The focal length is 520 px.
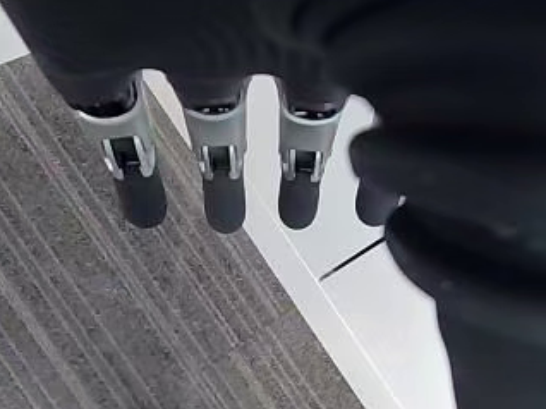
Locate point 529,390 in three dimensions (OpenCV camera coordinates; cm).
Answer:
(3.2, 2.3, 6.0)

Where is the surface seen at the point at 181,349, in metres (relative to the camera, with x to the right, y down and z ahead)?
(-0.094, 0.152, 0.541)

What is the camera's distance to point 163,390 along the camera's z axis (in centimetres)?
52.9

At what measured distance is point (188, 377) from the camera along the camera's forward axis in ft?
1.762

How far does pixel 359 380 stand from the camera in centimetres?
56.8

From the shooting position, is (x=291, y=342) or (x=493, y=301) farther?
(x=291, y=342)

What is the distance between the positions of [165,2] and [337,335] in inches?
20.61

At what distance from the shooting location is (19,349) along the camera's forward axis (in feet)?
1.674

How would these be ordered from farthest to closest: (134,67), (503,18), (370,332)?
(370,332) > (134,67) > (503,18)

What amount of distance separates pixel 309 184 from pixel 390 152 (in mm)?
120

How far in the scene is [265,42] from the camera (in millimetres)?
78

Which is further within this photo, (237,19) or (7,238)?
(7,238)

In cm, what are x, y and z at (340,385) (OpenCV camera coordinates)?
(8.0, 20.7, 57.3)

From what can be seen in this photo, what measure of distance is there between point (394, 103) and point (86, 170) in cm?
54.2

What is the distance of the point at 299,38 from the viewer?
0.071m

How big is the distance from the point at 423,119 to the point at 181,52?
1.71 inches

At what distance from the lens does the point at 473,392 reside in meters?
0.067

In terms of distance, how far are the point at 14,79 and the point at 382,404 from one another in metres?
0.521

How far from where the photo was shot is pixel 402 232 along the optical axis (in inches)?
2.72

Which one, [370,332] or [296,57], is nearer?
[296,57]

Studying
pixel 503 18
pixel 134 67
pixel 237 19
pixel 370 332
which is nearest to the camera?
pixel 503 18

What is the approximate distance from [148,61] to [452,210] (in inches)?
2.29

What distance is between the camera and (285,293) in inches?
22.95
